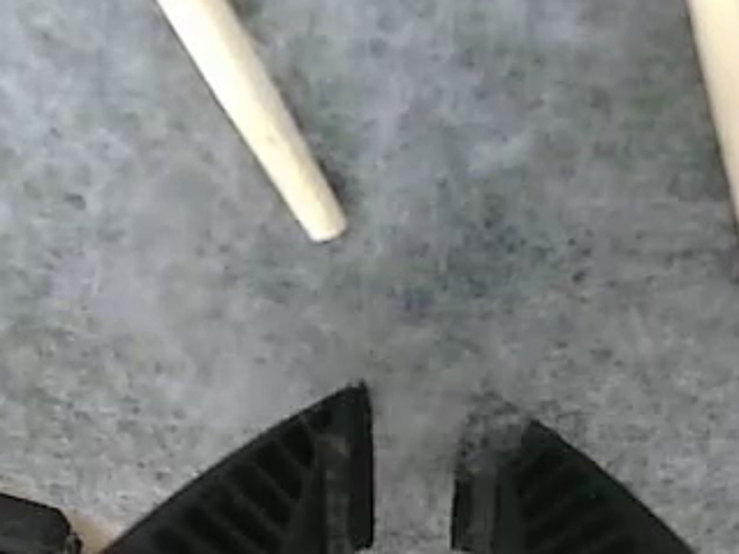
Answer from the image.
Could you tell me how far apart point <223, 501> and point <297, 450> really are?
13 mm.

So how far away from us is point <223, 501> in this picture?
106 mm.

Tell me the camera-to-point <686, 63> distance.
100 mm.

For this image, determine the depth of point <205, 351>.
138 mm.

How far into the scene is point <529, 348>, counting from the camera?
126 mm.

